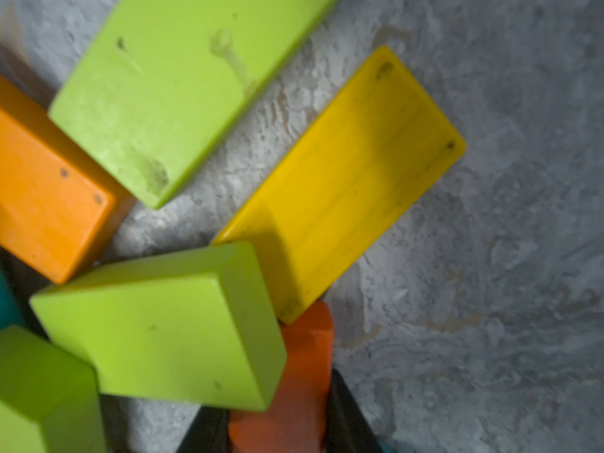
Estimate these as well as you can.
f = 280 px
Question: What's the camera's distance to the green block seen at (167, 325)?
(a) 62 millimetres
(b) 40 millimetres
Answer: a

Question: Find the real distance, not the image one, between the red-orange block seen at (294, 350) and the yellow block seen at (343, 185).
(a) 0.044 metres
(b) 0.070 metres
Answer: a

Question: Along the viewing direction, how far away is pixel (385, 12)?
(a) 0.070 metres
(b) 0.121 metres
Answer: a

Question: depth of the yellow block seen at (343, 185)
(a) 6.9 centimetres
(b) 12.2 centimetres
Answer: a

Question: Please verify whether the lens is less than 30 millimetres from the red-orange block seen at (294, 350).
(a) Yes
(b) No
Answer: b

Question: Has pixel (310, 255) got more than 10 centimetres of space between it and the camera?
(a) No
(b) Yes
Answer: a

